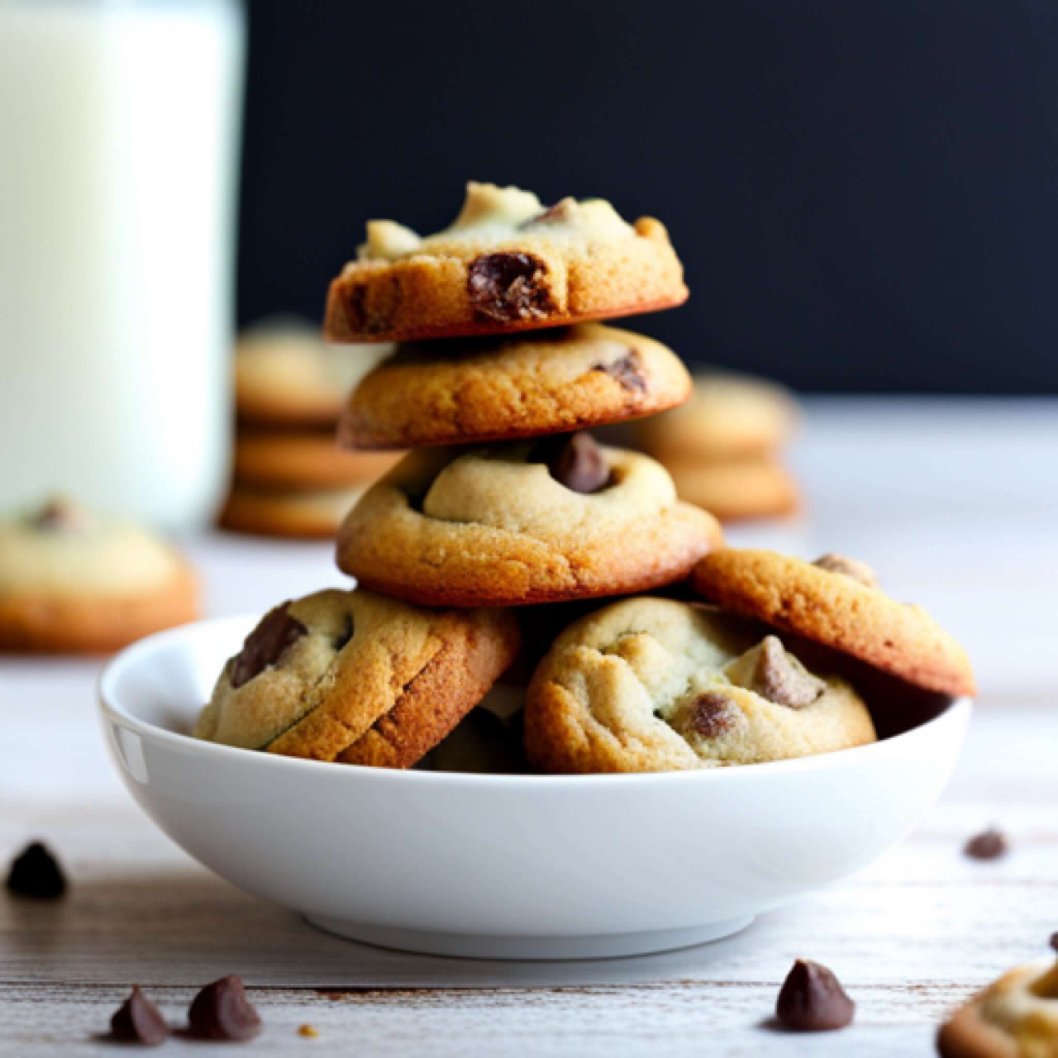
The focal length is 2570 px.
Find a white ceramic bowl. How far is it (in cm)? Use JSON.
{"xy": [506, 826], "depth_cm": 36.0}
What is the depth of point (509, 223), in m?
0.410
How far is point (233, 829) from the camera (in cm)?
37.7
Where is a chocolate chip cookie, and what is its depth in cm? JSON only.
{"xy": [522, 525], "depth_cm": 38.7}
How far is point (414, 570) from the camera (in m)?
0.386
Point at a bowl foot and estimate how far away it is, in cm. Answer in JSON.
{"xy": [530, 944], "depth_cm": 38.1}
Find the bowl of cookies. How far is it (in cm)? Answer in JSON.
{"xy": [538, 641], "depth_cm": 40.8}
